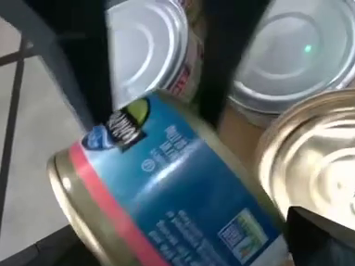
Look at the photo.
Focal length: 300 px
Query: the tilted can at column 174, row 218 less than 2.2 inches from the end effector fingertips
Options: Yes | No
Result: Yes
